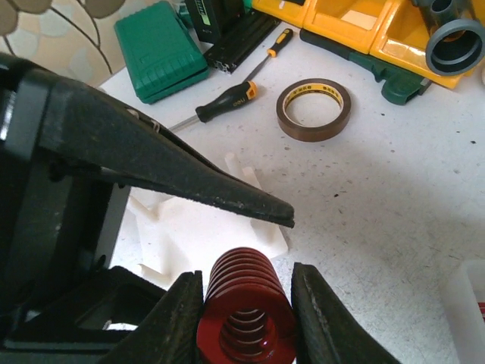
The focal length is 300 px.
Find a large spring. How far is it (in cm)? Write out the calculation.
Pixel: (246, 325)
Edge pixels: (204, 305), (289, 305)
Size in the image = 289 - 204 = 85 px
Real size: about 2.4 cm
Distance from the camera = focal length * real size / size in the image = 300 * 2.4 / 85 = 8.5 cm
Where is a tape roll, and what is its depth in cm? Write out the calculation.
Pixel: (298, 132)
Edge pixels: (276, 110), (350, 110)
Size in the image = 350 - 276 = 74 px
Real size: about 9.5 cm
Distance from the camera = focal length * real size / size in the image = 300 * 9.5 / 74 = 38.5 cm
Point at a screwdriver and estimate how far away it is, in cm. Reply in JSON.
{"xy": [285, 37], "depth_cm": 48.3}
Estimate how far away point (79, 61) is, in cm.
56.7
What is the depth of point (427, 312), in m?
0.270
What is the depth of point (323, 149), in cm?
37.9
